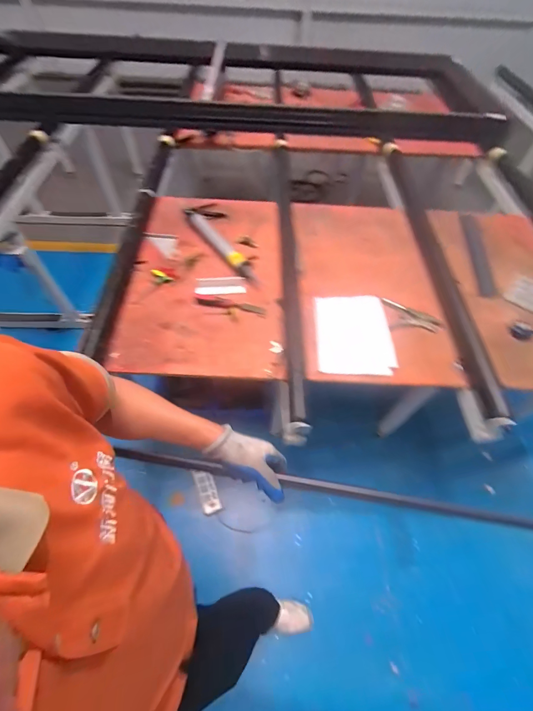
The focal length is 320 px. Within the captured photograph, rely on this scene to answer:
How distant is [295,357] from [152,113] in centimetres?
126.5

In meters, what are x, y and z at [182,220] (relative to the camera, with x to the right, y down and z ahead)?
(-0.335, -0.536, 1.265)

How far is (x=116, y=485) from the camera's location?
0.303 m

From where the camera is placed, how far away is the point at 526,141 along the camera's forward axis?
1926 millimetres

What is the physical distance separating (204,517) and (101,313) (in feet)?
3.314

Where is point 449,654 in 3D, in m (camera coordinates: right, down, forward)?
(0.701, 1.143, 1.215)

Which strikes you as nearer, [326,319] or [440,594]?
[326,319]

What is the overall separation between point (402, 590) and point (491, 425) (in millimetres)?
923

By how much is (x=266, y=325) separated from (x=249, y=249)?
38.1cm

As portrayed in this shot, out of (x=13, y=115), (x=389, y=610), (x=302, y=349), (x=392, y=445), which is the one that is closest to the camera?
(x=302, y=349)

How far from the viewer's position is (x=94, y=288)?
5.860 ft

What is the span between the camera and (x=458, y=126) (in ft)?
4.630

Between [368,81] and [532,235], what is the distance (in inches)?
50.44

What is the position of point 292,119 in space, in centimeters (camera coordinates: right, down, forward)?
(11.4, -104.7, 140.8)

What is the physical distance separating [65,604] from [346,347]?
92.3cm

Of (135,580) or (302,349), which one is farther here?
(302,349)

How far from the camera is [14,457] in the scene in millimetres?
218

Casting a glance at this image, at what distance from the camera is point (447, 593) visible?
1.352 meters

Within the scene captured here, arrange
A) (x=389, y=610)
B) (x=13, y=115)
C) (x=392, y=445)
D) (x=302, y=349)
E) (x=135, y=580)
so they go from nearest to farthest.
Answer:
1. (x=135, y=580)
2. (x=302, y=349)
3. (x=13, y=115)
4. (x=389, y=610)
5. (x=392, y=445)

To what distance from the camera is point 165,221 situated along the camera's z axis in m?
1.239

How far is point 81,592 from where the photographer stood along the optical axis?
0.745 ft

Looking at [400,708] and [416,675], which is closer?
[400,708]

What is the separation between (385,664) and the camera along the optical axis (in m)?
1.149
